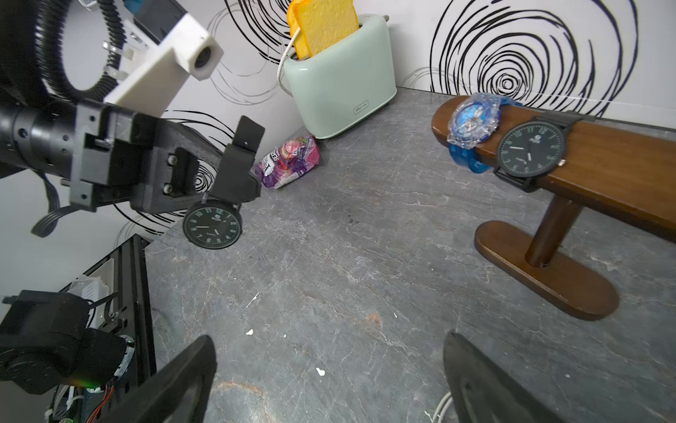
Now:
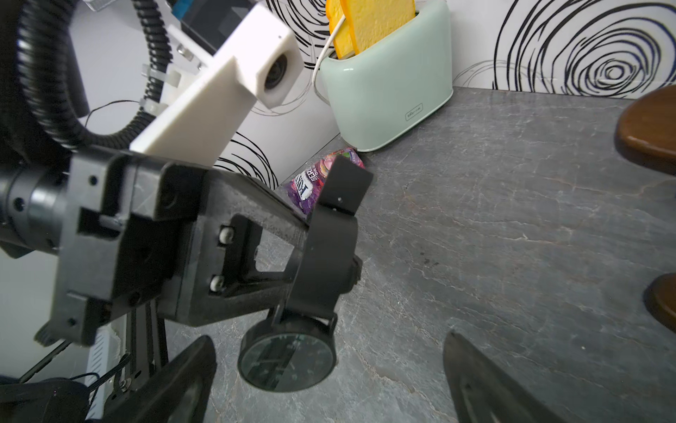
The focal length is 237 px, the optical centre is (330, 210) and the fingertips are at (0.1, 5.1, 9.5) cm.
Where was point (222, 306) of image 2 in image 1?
[171, 202]
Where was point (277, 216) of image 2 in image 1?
[205, 150]
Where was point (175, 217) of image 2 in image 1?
[141, 144]
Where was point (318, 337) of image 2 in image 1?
[230, 212]
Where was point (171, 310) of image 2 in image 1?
[139, 203]
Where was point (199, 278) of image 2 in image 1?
[156, 184]
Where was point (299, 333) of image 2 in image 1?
[218, 207]
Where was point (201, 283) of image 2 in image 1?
[157, 187]
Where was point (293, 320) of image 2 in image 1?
[215, 202]
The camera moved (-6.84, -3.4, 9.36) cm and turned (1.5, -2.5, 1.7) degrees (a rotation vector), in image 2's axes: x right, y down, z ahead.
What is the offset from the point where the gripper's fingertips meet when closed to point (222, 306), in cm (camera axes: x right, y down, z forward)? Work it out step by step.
In image 1: (171, 202)
Lens distortion: small, but non-square pixels can throw off triangulation
Depth ~ 10.7 cm
Right of the camera ~ -4.9 cm
Down from the camera ~ 4.1 cm
From the fingertips = (right, down, depth) - fingertips = (-4.9, 4.1, 10.7) - (0.1, 5.1, 9.5) = (-5.0, -1.0, 1.2) cm
Between the fingers? maybe
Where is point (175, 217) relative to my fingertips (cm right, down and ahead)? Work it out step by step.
In image 1: (141, 144)
Lens distortion: small, but non-square pixels can throw off triangulation
Depth ~ 9.0 cm
Right of the camera = (x - centre x) * depth / focal length = (175 - 330) * 9.0 / 237 = -5.9 cm
Down from the camera = (y - centre y) * depth / focal length = (217 - 210) * 9.0 / 237 = 0.3 cm
From the fingertips = (right, down, depth) - fingertips = (-5.9, 0.3, 9.0) - (0.1, 5.1, 9.5) = (-6.0, -4.8, -0.5) cm
Between the fingers? no
